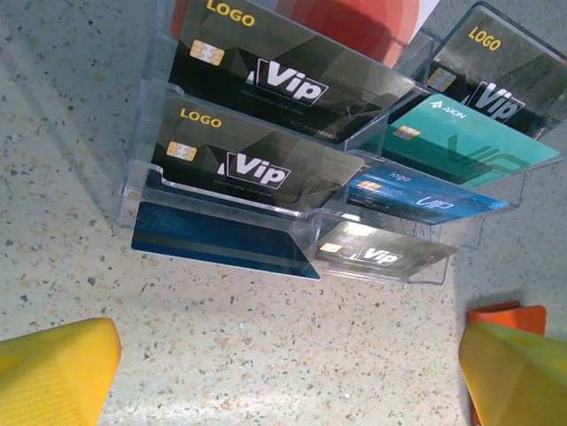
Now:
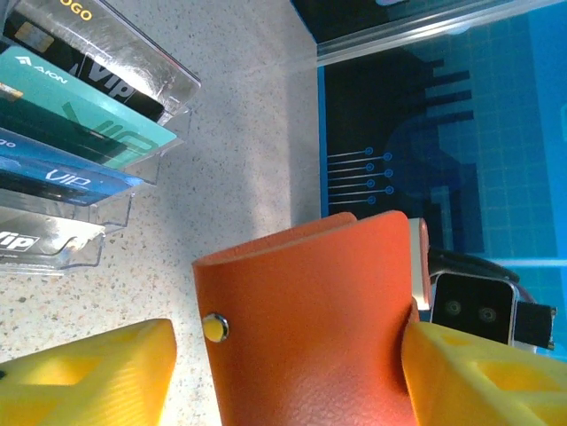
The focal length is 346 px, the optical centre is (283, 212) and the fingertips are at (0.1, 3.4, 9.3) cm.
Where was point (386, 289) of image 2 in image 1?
out of view
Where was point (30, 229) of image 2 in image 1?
[398, 249]
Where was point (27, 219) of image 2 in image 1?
[399, 241]
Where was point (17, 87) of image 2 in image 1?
[417, 128]
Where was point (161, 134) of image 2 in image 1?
[538, 152]
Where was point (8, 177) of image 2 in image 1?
[384, 202]
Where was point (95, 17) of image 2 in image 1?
[503, 44]
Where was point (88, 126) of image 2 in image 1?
[462, 153]
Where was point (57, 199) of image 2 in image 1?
[409, 218]
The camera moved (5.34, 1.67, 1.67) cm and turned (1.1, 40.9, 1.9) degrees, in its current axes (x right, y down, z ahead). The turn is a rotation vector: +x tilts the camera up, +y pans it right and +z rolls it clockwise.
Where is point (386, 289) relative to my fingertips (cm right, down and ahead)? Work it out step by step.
In image 1: out of view, so can't triangulate
Estimated depth ≈ 9.4 cm
Right of the camera = (x − centre x) × depth / focal length = (386 − 283) × 9.4 / 346 = 2.8 cm
Down from the camera = (y − centre y) × depth / focal length = (289 − 212) × 9.4 / 346 = 2.1 cm
From the fingertips = (right, down, depth) − fingertips = (2.8, 2.1, 9.4) − (0.1, 3.4, 9.3) = (2.7, -1.3, 0.1) cm
Between the fingers? maybe
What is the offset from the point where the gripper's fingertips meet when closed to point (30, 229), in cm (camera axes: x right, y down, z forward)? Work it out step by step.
In image 1: (398, 249)
Lens distortion: small
With the camera's turn undone = (398, 249) rotated by (-1.1, -40.9, -1.9) degrees = (141, 257)
Shift in x = 141 − 30 = 111 px
Pixels from centre = 141 − 283 = -142 px
Depth = (focal length × move right − pixels from centre × move ahead) / shift = (346 × 5.34 − (-142) × 1.67) / 111 = (1847.64 − (-237.14)) / 111 = 2084.78 / 111 = 18.8 cm
Right of the camera ≈ -13.9 cm
Down from the camera ≈ 0.9 cm
From the fingertips = (right, down, depth) − fingertips = (-13.9, 0.9, 18.8) − (0.1, 3.4, 9.3) = (-14.0, -2.5, 9.5) cm
Between the fingers? no
